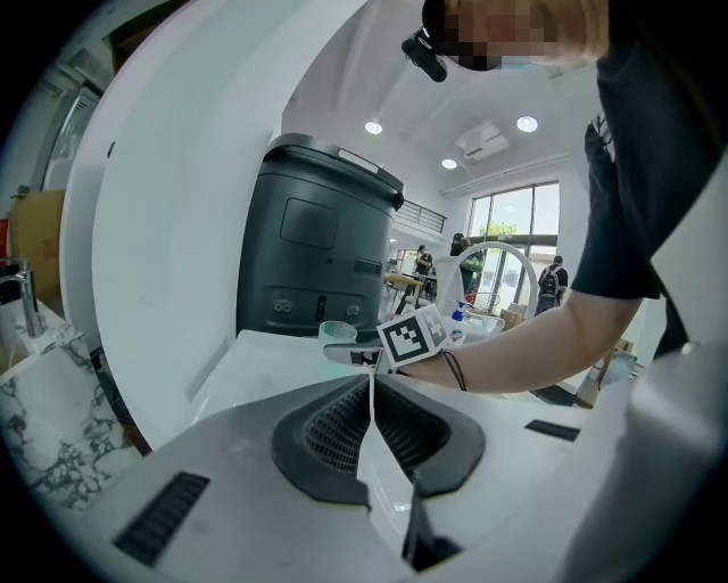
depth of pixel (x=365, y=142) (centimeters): 452.2
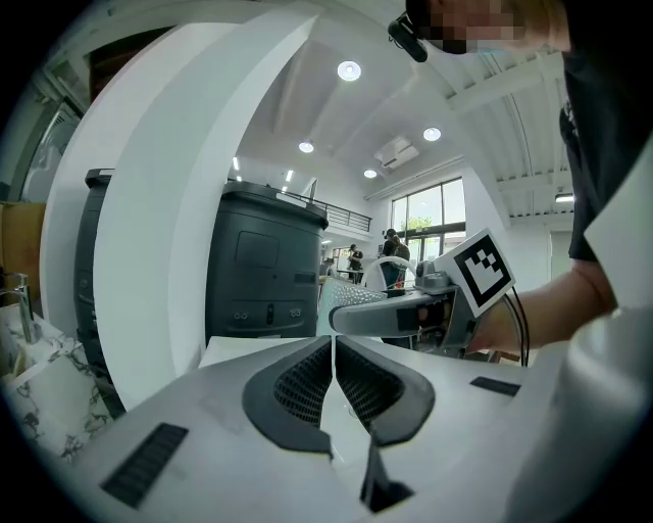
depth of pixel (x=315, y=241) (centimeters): 72.5
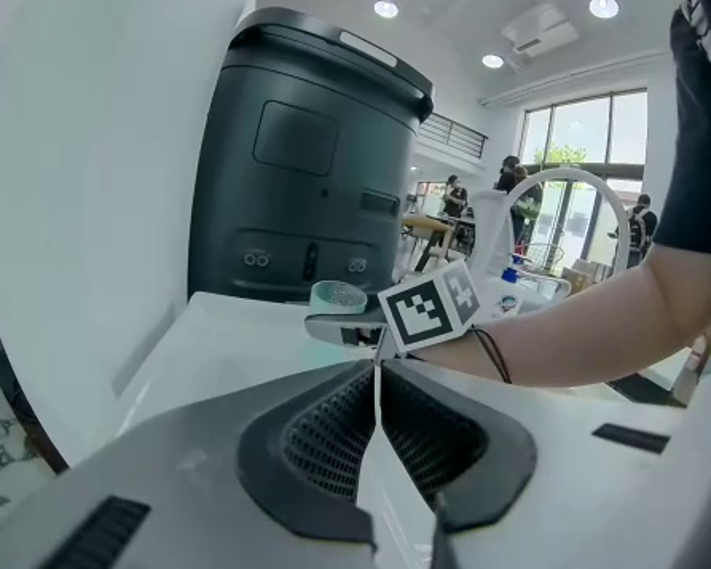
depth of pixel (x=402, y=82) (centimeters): 39.9
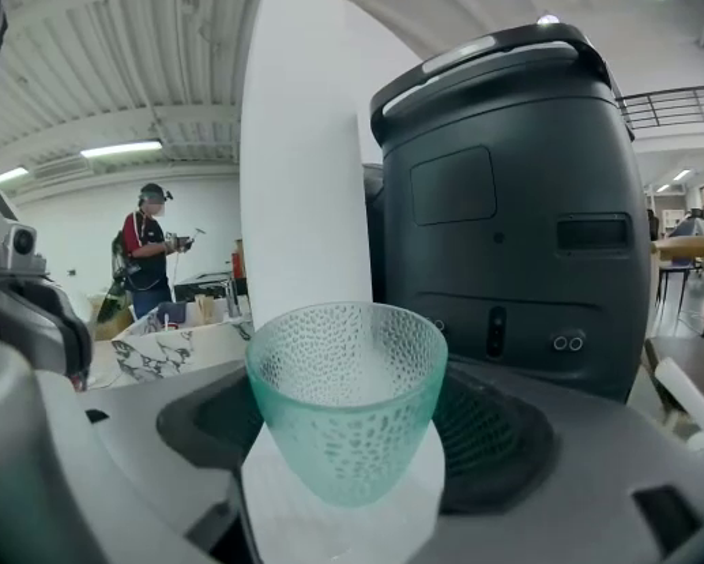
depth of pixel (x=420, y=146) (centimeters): 34.0
